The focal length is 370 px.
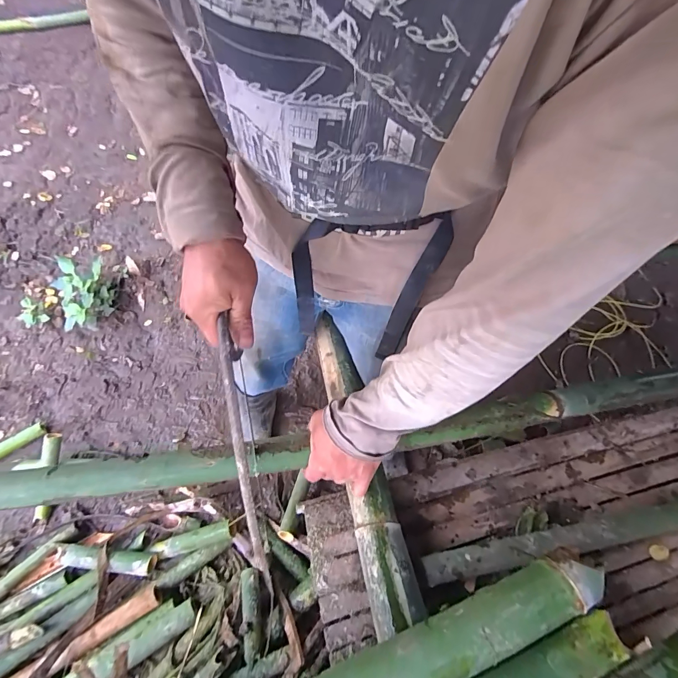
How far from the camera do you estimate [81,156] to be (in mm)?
1510

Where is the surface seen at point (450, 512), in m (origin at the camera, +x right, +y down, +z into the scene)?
(0.164, 0.255, 0.541)

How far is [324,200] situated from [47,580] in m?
1.093

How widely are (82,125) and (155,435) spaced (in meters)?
1.399

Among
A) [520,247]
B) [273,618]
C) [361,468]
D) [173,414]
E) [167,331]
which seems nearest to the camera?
[520,247]

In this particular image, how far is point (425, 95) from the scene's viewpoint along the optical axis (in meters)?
0.192

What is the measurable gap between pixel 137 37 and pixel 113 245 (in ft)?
4.191

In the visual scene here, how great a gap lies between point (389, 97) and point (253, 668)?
3.182ft

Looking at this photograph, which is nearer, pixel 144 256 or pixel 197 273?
pixel 197 273

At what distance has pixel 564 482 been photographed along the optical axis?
581 millimetres

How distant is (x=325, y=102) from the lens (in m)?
0.247

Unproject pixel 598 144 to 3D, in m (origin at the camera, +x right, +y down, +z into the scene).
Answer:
(0.121, -0.090, 0.171)

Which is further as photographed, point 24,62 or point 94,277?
point 24,62

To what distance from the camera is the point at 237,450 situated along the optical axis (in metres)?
0.374

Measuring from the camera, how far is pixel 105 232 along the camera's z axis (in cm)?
137.9

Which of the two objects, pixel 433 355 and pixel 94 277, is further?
pixel 94 277

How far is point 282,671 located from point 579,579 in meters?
0.662

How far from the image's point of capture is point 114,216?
55.66 inches

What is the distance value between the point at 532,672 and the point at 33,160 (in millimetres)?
2052

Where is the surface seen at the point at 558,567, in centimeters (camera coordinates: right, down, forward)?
(22.6, 23.5, 37.7)

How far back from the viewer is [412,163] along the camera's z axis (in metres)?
0.277

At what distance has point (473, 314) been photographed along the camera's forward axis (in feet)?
0.991

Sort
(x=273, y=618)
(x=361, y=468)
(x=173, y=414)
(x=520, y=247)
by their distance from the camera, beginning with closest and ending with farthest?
(x=520, y=247)
(x=361, y=468)
(x=273, y=618)
(x=173, y=414)
